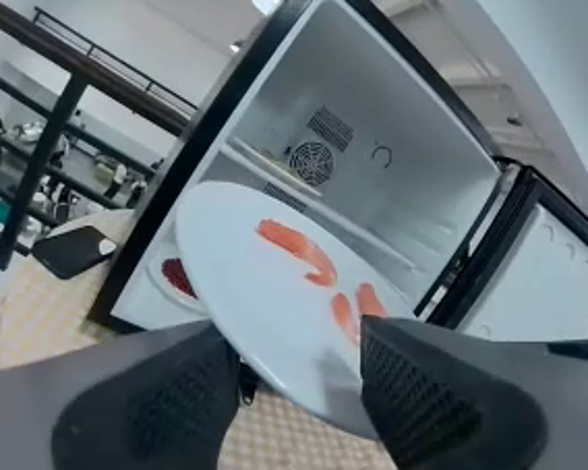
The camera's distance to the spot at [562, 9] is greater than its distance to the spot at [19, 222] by 8 inches.
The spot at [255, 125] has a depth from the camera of 19 inches.
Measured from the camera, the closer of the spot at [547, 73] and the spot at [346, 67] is the spot at [346, 67].
